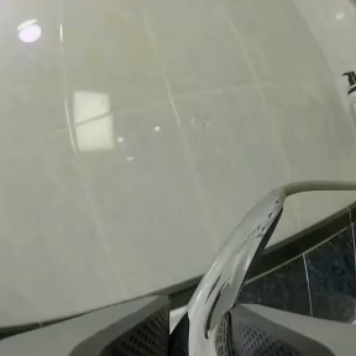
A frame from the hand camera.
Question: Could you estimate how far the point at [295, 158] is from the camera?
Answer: 43.4cm

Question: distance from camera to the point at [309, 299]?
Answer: 40.1cm

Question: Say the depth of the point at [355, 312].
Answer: 41.4cm

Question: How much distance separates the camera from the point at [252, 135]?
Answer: 42.7cm

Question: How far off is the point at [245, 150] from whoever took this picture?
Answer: 42.1cm

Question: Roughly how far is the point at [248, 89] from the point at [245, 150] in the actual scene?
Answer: 16.3cm

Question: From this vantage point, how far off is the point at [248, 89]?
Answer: 43.8cm

